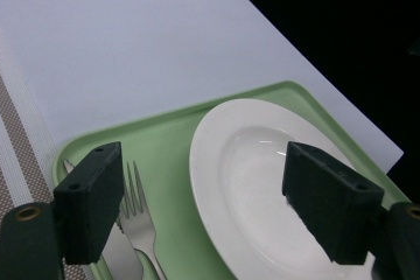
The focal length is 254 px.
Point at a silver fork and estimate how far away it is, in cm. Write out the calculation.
Location: (142, 225)
Edges: (121, 228), (150, 219)
Apparent size = sqrt((150 - 121)**2 + (228 - 219)**2) = 30 px
True size ~ 2.3 cm
Depth = focal length * true size / apparent size = 254 * 2.3 / 30 = 19.5 cm
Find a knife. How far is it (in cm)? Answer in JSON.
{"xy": [122, 258], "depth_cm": 17.3}
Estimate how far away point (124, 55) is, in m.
0.297
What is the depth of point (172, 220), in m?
0.204
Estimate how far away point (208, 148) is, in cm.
22.0
